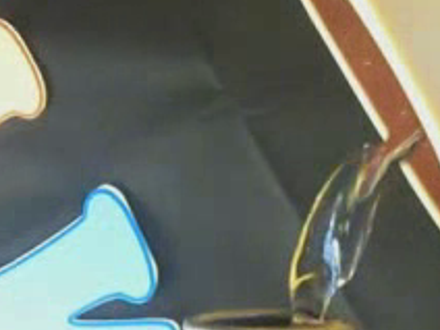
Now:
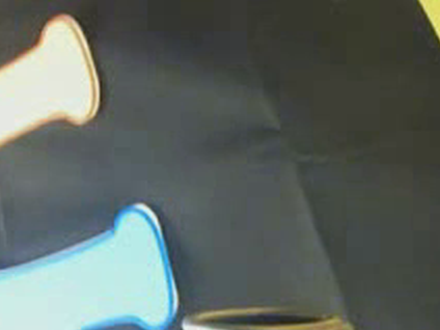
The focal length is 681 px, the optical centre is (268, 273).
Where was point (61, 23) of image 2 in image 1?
out of view
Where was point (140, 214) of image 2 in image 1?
[106, 195]
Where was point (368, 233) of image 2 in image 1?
[325, 177]
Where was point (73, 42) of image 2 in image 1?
[10, 42]
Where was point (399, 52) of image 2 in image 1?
out of view
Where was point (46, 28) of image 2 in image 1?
out of view
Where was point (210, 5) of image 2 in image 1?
out of view
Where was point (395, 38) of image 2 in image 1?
out of view
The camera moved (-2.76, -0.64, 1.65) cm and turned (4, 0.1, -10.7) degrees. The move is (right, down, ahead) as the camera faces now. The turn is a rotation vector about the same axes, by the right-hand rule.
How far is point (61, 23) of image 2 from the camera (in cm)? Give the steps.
Match in image 1: out of view, so can't triangulate
Depth by eye ~ 85.3 cm
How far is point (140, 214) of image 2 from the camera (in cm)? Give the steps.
Match in image 1: (106, 195)
Lens distortion: too large to triangulate
Depth by eye ~ 74.7 cm
